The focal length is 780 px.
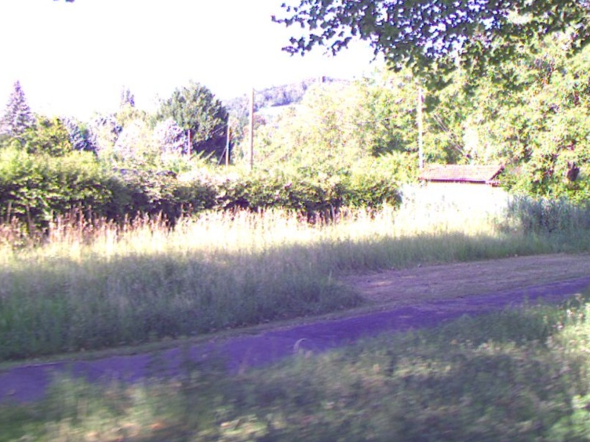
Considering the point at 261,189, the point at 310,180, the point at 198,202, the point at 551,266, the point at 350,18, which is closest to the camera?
the point at 350,18

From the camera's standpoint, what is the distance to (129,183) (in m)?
23.2

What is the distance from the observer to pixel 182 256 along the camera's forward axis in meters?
18.0

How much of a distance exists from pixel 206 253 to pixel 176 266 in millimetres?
1224

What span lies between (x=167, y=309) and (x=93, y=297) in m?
1.80

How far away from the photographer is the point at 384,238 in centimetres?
2588

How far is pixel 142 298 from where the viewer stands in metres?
13.9

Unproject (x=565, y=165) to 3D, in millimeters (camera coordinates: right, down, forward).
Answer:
(12942, -2579, 38294)

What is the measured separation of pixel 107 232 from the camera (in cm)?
2215

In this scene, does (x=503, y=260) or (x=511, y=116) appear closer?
(x=503, y=260)

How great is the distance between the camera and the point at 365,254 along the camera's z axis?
22.1 meters

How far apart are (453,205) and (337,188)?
5.12 m

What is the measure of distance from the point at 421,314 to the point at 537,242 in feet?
49.4

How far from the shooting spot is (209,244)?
18.6 meters

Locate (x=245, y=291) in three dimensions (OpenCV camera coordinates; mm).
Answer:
(-974, 1316, 15149)

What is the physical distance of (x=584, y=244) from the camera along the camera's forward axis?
95.6ft

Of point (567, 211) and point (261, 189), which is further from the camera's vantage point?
point (567, 211)

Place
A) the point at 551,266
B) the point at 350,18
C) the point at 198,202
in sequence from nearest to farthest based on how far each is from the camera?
the point at 350,18
the point at 551,266
the point at 198,202

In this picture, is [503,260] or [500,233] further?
[500,233]

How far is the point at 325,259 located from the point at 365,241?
2.05m

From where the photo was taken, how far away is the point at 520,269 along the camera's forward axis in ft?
74.3

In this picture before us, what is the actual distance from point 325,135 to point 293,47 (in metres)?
63.3

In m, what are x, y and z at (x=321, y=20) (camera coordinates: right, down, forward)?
(0.50, -3.68, 14.78)
